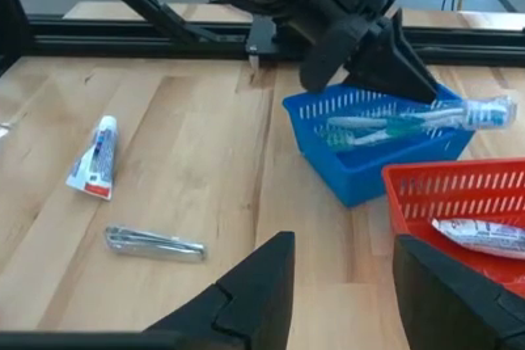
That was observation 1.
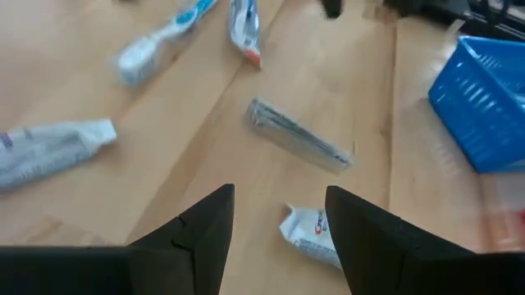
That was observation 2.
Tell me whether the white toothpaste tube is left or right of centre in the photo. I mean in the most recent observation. left
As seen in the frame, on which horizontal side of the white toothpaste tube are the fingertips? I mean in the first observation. left
